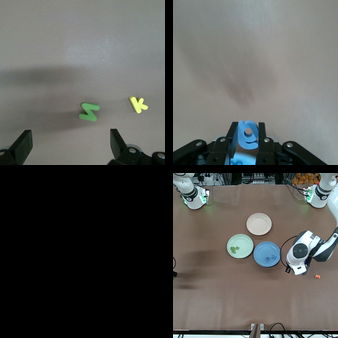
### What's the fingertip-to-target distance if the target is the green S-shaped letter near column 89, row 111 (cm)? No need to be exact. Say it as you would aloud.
eight centimetres

